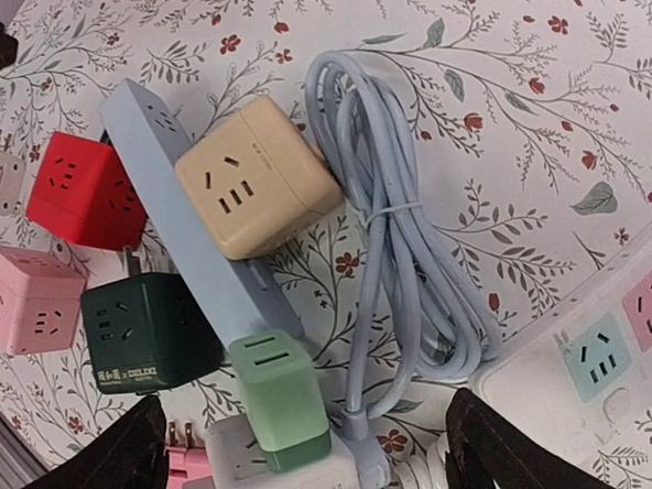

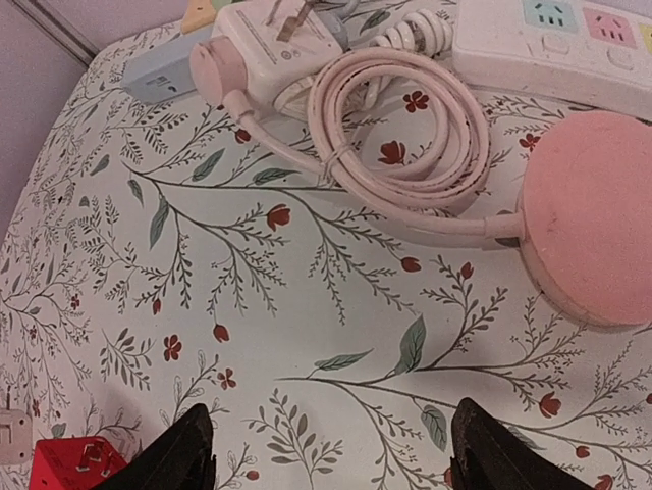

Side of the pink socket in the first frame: left.
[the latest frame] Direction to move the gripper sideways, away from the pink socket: left.
